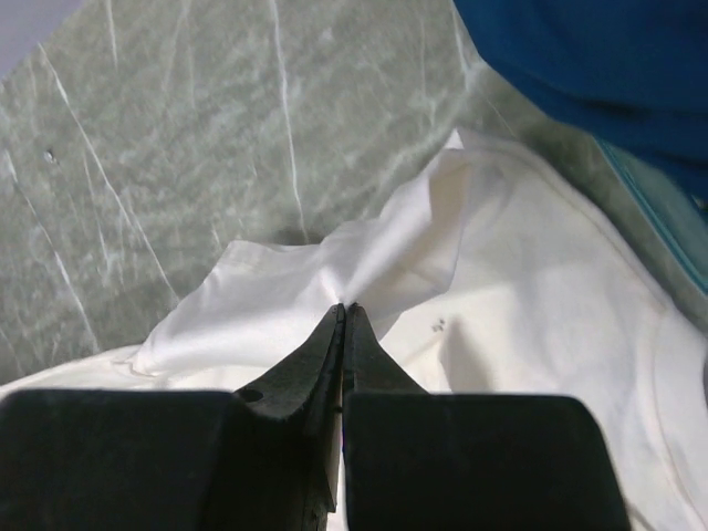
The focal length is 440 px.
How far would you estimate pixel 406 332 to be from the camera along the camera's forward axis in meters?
0.278

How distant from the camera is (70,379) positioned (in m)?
0.398

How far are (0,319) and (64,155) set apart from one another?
0.651 ft

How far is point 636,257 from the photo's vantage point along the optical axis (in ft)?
0.739

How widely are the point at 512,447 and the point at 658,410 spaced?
257mm

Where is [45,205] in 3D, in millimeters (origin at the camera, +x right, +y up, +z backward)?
(-289, 53, -392)

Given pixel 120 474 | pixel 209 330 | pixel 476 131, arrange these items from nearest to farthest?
pixel 120 474 < pixel 476 131 < pixel 209 330

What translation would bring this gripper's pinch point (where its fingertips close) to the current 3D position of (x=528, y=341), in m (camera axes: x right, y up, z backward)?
(0.101, -0.027, -0.102)

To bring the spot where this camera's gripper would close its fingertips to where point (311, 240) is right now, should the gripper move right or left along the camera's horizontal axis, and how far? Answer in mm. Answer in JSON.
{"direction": "left", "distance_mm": 29}

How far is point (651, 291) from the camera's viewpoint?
0.737 ft

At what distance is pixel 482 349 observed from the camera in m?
0.262

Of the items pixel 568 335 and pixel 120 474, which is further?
pixel 568 335

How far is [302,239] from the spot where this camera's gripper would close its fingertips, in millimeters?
155

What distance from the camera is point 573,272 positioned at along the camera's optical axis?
23.8cm

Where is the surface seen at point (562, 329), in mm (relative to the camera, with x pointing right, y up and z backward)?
(112, -37, -243)

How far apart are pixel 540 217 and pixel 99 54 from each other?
357 millimetres

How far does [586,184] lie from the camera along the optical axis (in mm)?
230

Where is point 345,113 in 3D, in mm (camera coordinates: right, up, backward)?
(-11, 95, -275)

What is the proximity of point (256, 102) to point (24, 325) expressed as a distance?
0.340m

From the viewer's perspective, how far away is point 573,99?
14.9 cm

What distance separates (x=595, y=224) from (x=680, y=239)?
1.57 inches

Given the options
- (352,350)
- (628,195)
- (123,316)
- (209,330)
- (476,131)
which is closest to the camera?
(352,350)

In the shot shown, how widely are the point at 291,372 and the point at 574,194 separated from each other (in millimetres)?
201

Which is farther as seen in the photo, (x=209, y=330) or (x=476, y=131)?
(x=209, y=330)

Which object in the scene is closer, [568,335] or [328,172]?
[568,335]

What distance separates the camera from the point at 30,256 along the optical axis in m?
0.410

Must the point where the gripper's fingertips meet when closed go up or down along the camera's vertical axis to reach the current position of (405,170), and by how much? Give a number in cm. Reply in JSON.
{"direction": "up", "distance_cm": 7.5}
